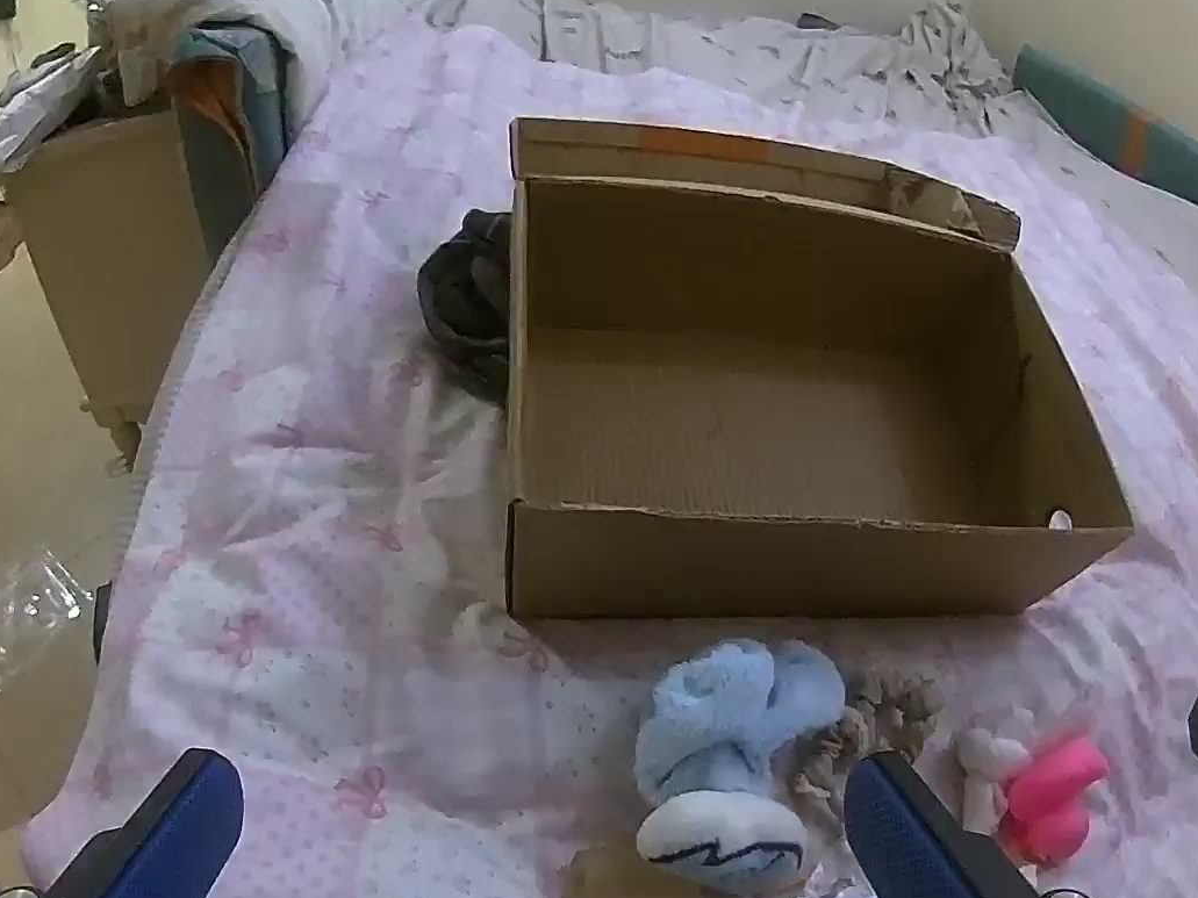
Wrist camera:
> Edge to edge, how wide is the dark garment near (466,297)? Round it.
0.05 m
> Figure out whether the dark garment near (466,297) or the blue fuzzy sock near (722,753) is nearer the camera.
The blue fuzzy sock
